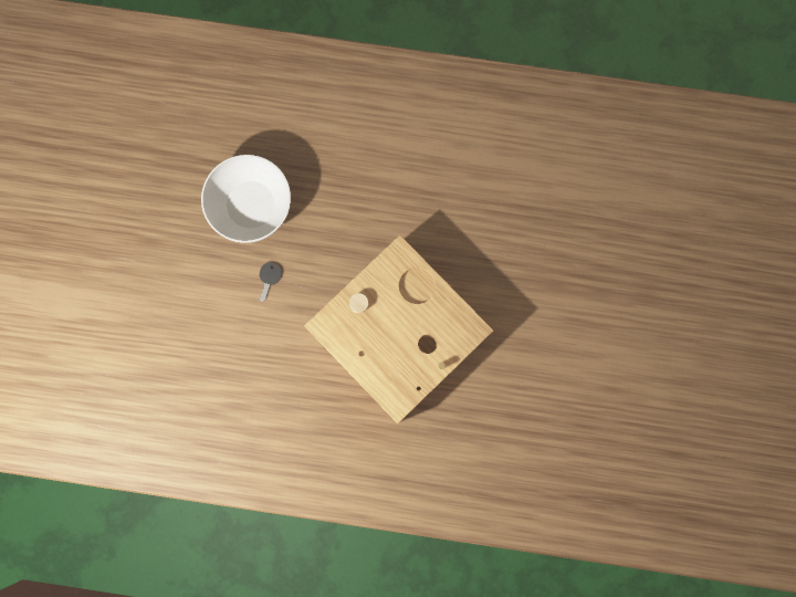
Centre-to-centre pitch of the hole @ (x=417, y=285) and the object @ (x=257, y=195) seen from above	20.8 centimetres
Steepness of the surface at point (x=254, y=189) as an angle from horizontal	0 deg
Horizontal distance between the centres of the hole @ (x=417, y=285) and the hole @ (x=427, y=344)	6.3 centimetres
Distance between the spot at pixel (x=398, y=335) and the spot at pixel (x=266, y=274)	16.6 centimetres
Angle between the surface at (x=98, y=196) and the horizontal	0 deg
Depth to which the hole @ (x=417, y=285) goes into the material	0.6 centimetres
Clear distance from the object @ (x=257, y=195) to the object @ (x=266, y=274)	3.0 centimetres
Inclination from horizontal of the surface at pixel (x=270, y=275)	0 deg
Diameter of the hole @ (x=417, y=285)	3.9 centimetres
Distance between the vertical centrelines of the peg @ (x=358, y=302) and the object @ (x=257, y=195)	16.8 centimetres
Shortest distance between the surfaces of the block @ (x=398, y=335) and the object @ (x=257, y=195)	9.7 centimetres
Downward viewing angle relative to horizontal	83 deg
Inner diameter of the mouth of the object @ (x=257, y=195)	9.3 centimetres
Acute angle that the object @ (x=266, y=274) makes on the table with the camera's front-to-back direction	19 deg
